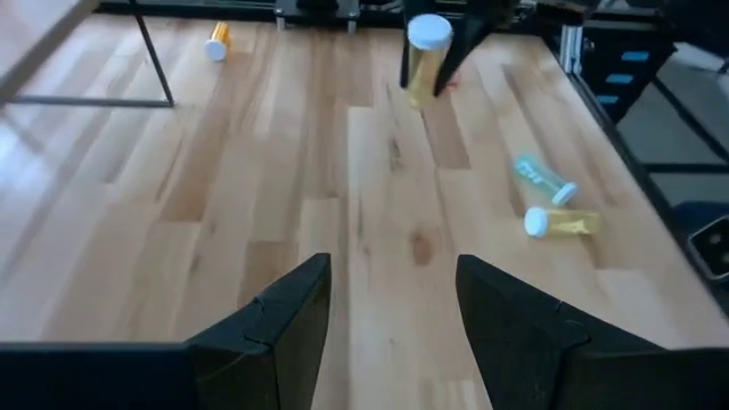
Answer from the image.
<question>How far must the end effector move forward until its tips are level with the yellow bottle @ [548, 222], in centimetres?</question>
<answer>22.1 cm</answer>
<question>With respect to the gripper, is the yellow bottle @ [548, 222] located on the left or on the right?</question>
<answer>right</answer>
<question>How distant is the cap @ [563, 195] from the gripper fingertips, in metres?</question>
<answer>0.305 m</answer>
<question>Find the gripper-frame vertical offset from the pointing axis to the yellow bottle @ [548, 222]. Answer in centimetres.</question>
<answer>7.4 cm down</answer>
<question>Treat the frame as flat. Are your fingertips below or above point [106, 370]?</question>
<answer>above</answer>
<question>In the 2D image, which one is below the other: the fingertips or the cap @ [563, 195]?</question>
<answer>the fingertips</answer>
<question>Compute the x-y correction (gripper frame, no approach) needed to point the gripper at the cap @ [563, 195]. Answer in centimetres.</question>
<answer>17.8 cm right, 5.4 cm down</answer>
